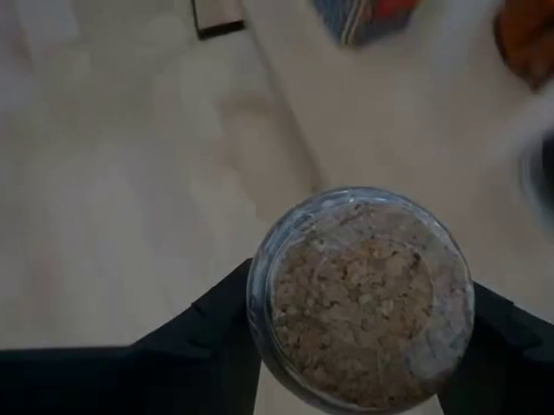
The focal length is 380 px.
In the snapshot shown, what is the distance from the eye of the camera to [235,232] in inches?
11.90

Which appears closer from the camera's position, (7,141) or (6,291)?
(6,291)

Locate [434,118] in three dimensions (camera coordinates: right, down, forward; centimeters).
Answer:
(7.4, -4.2, 17.1)

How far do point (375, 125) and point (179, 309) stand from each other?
197mm

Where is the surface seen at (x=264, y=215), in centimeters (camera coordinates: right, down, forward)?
(-1.0, 0.7, 30.8)

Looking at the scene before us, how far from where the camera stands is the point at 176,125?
32.7 centimetres

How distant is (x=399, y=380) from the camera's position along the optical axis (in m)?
0.066

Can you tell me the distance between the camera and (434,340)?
66mm

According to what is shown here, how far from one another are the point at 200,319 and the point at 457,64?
0.180m

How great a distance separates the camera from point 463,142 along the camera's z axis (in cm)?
16.9

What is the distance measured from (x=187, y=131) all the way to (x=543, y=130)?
10.15 inches

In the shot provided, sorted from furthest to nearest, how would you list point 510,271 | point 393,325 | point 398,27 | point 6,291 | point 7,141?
point 7,141, point 6,291, point 398,27, point 510,271, point 393,325

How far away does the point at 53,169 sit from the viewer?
0.308m

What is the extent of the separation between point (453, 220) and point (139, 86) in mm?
288

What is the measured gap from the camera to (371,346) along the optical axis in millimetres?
67

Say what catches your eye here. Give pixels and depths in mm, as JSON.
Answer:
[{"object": "jar", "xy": [362, 297], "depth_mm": 68}]

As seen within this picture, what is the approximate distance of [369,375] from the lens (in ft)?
0.219

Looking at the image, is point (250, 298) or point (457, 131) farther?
point (457, 131)
